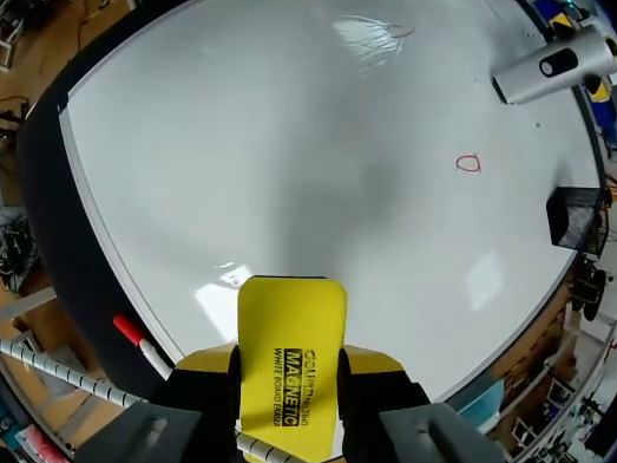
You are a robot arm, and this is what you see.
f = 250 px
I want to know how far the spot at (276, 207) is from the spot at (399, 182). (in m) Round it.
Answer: I'd say 0.11 m.
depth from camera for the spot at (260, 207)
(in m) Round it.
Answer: It's roughly 0.20 m from the lens.
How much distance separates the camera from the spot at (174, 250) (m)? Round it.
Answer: 0.19 m.
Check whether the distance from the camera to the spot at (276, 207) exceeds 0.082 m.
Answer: Yes
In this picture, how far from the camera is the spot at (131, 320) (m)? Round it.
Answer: About 0.20 m from the camera.
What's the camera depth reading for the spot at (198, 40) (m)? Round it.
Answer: The spot at (198, 40) sits about 0.18 m away.
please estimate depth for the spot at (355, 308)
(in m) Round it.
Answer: Looks like 0.21 m.
